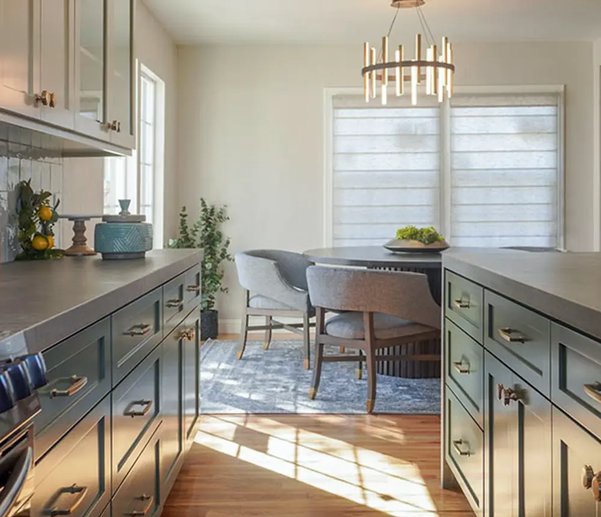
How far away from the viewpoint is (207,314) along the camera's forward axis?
5.54 metres

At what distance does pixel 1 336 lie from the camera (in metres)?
0.89

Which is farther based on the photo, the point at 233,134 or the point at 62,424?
the point at 233,134

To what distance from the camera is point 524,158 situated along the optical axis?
577 centimetres

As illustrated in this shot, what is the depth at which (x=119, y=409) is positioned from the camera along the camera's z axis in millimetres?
1531

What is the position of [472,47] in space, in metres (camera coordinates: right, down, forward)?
(1.47, -1.80, 5.72)

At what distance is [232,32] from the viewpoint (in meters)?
5.38

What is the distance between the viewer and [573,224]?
19.0 feet

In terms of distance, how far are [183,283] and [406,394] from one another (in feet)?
6.18

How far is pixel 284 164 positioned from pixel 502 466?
4.41m

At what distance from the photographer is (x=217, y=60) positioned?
5793 millimetres

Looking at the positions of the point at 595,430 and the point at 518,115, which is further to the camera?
the point at 518,115

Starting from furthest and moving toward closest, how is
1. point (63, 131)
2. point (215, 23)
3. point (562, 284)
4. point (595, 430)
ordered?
point (215, 23), point (63, 131), point (562, 284), point (595, 430)

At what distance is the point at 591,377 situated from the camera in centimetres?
108

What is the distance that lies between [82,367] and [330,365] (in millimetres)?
3382

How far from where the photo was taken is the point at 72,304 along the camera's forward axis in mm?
1205

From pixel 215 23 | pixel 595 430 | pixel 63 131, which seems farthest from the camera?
pixel 215 23

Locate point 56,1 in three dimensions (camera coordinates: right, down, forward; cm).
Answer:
(-74, -78, 202)

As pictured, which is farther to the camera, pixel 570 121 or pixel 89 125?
pixel 570 121

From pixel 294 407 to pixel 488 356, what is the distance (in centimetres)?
189

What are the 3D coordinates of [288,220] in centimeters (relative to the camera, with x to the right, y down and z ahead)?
(-11, -33, 582)

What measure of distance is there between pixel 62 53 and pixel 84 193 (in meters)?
1.47

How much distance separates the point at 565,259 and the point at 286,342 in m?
3.45
